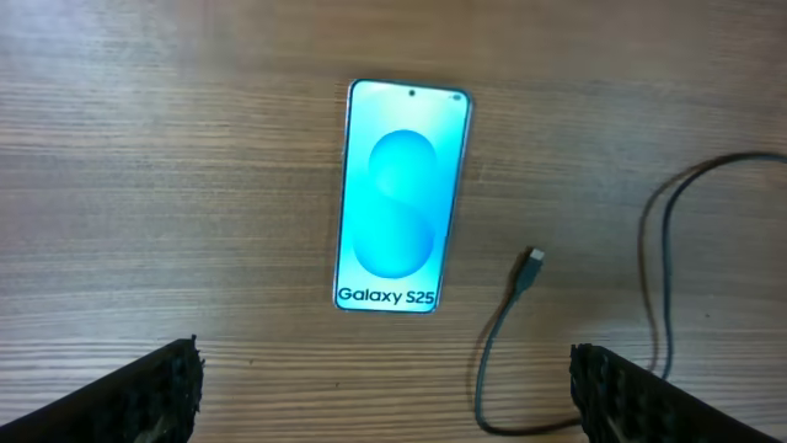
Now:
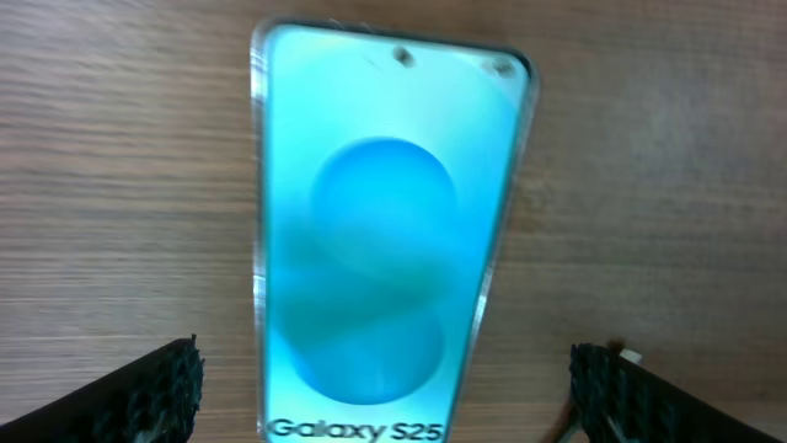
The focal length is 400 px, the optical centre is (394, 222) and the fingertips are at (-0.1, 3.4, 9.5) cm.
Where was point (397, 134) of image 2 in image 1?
[410, 128]
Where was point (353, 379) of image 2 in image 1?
[386, 262]
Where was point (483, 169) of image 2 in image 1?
[449, 144]
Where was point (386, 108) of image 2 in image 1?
[404, 116]
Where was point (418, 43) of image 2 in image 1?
[419, 87]
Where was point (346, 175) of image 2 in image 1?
[386, 148]
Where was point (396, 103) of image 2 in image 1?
[409, 114]
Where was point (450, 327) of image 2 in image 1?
[437, 230]
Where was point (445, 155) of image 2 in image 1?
[431, 137]
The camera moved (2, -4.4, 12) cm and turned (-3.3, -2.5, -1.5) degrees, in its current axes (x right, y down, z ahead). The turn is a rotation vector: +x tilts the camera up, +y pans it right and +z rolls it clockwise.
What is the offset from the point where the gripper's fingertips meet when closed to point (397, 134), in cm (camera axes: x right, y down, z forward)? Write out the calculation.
In image 1: (410, 128)
Lens distortion: small
Corrected for the turn = (410, 128) rotated by (3.3, 2.5, 1.5) degrees = (431, 104)
Shift in x = 431 − 397 = 34 px
Pixels from centre = 431 − 394 = 37 px
Depth = (focal length × move right − pixels from centre × move ahead) ÷ shift = (400 × 2 − 37 × 12) ÷ 34 = (800 − 444) ÷ 34 = 356 ÷ 34 = 10.5 cm
Right of the camera = (x − centre x) × depth ÷ focal length = (397 − 394) × 10.5 ÷ 400 = 0.1 cm
Down from the camera = (y − centre y) × depth ÷ focal length = (134 − 222) × 10.5 ÷ 400 = -2.3 cm
Offset = (right, down, depth) − fingertips = (0.1, -2.3, 10.5) − (-0.1, 3.4, 9.5) = (0.2, -5.7, 1.0) cm
Between the fingers? no
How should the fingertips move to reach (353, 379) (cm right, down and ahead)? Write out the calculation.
In image 1: (386, 262)
Lens distortion: small
Corrected for the turn = (386, 262) rotated by (3.3, 2.5, 1.5) degrees = (403, 239)
Shift in y = 239 − 379 = -140 px
Pixels from centre = 239 − 222 = 17 px
Depth = (focal length × move down − pixels from centre × move ahead) ÷ shift = (400 × (-4.4) − 17 × 12) ÷ (-140) = (-1760 − 204) ÷ (-140) = -1964 ÷ (-140) = 14.0 cm
Right of the camera = (x − centre x) × depth ÷ focal length = (353 − 394) × 14.0 ÷ 400 = -1.4 cm
Down from the camera = (y − centre y) × depth ÷ focal length = (379 − 222) × 14.0 ÷ 400 = 5.5 cm
Offset = (right, down, depth) − fingertips = (-1.4, 5.5, 14.0) − (-0.1, 3.4, 9.5) = (-1.3, 2.1, 4.5) cm
Between the fingers? no
